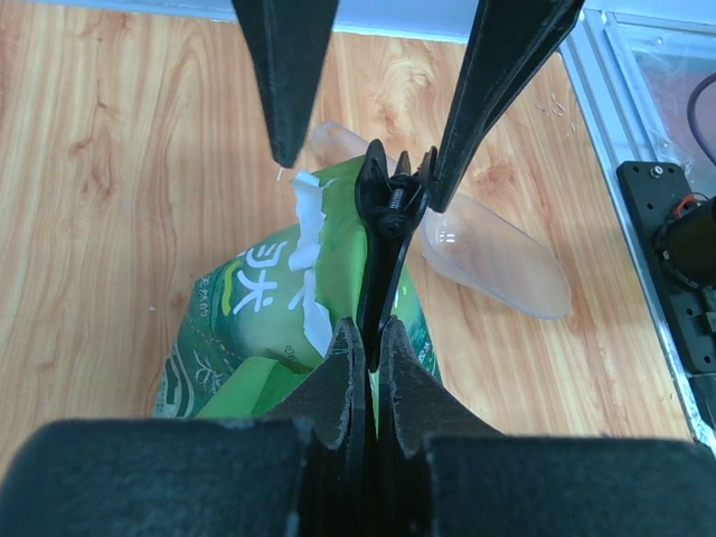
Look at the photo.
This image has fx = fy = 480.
Less than 9 centimeters from the camera: is that where the spot at pixel x=234, y=303 is?
A) No
B) Yes
A
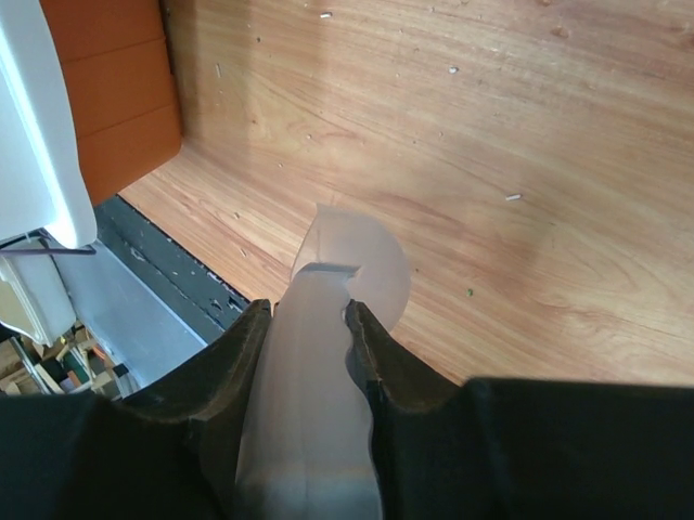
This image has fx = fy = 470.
Less than 21 centimeters from the camera: is that where the spot at pixel x=281, y=436 is?
A) Yes
B) No
A
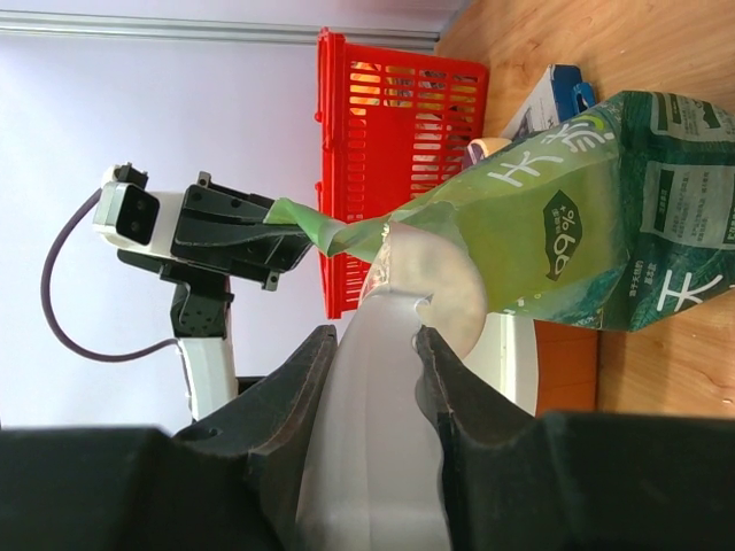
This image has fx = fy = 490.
Less than 60 centimeters from the camera: is that where the spot at pixel x=192, y=136 is?
A) Yes
B) No
B
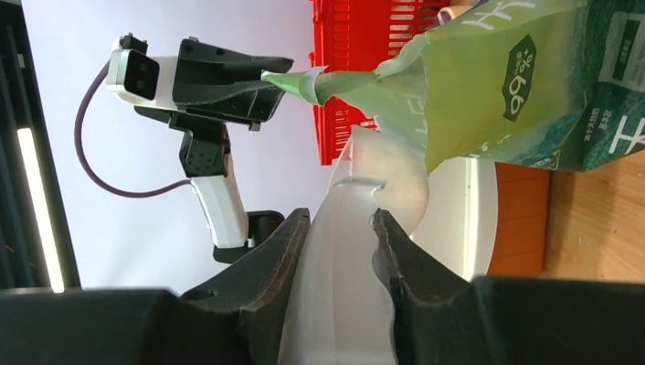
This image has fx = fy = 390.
Less than 29 centimeters from the camera: is that where the spot at pixel x=335, y=89 is?
A) No
B) Yes
B
